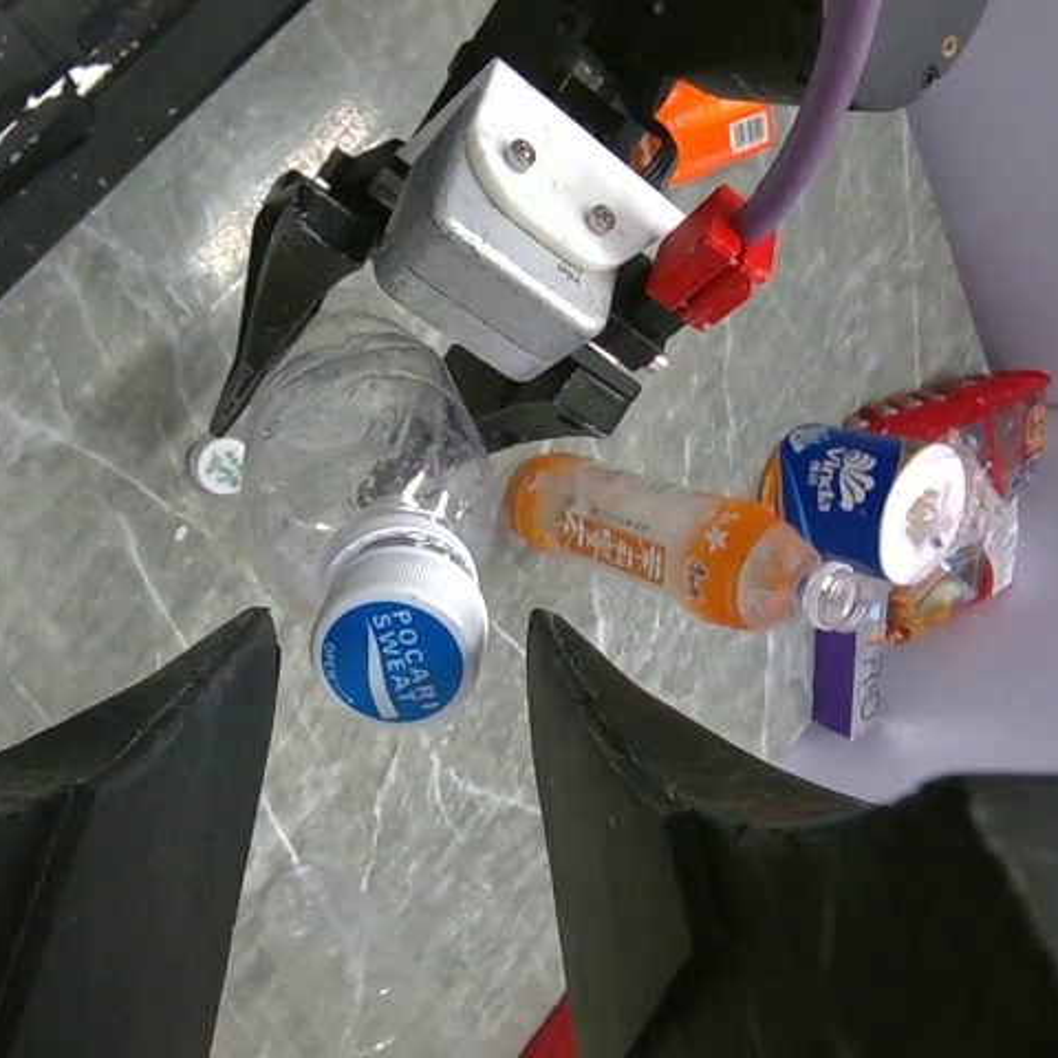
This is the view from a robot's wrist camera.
Is the bottle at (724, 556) or the white cap at (404, 622) longer in real life? bottle
To bring the white cap at (404, 622) to the bottle, is the motion to the right or to the left in the image? right
To get to the white cap at (404, 622), which way along the depth axis does the bottle move, closer to the camera or farther from it? closer
